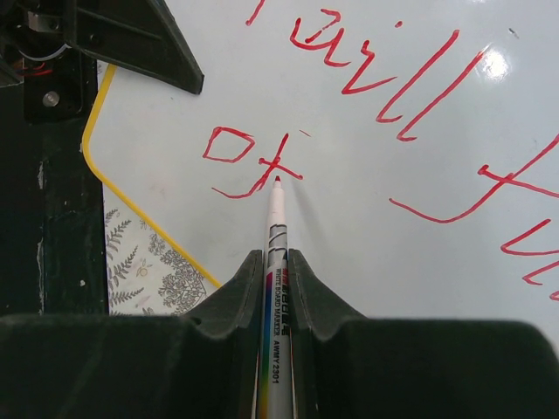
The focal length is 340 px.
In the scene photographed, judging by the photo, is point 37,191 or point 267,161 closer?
point 267,161

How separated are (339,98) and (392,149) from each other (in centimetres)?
4.2

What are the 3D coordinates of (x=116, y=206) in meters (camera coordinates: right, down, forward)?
(-0.172, -0.007, 0.361)

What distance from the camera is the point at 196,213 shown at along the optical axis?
0.826ft

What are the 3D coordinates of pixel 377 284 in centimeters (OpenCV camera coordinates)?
(6.4, 4.6, 22.3)

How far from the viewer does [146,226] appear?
0.355m

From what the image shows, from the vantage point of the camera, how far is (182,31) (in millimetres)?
205

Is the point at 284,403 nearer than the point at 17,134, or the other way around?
the point at 284,403

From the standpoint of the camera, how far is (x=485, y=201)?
7.43 inches

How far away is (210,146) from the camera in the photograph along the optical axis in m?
0.228

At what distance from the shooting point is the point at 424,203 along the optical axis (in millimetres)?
199

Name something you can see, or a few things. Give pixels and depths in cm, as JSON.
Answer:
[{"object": "whiteboard marker", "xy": [277, 218], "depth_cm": 15.5}]

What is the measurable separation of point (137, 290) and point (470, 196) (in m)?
0.303

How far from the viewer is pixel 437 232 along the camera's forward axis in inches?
7.98

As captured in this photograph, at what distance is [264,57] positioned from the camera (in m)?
0.196

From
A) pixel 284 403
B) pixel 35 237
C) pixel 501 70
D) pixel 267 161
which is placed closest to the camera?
pixel 284 403

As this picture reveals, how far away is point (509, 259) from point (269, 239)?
0.145 metres

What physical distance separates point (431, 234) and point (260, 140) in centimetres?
11.8
